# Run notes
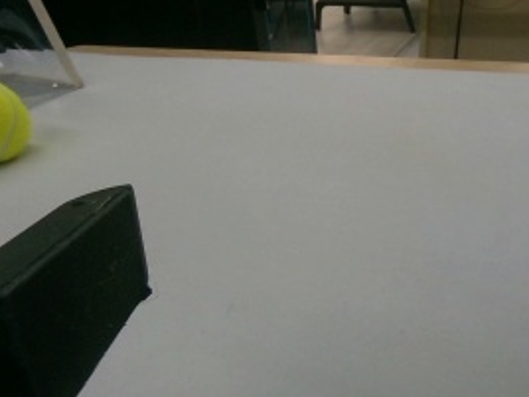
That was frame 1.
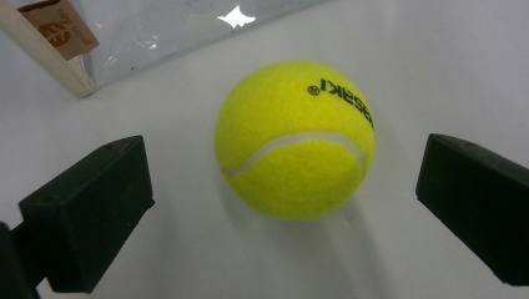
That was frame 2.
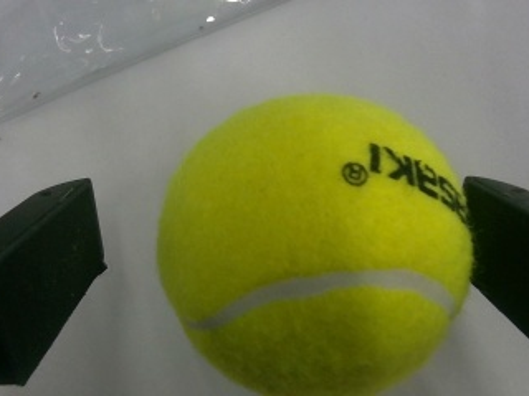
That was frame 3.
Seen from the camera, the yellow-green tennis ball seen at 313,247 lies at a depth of 2.1in.
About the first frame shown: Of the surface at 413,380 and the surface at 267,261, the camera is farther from the surface at 267,261.
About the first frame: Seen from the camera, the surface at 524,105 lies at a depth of 12.9in.
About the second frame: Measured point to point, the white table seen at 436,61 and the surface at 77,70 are 7.9in apart.
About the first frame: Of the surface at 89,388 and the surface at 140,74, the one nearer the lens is the surface at 89,388.
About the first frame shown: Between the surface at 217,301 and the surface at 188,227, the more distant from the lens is the surface at 188,227.
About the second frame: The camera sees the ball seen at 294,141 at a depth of 3.4in.
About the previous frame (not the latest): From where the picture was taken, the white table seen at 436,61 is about 6.3in away.
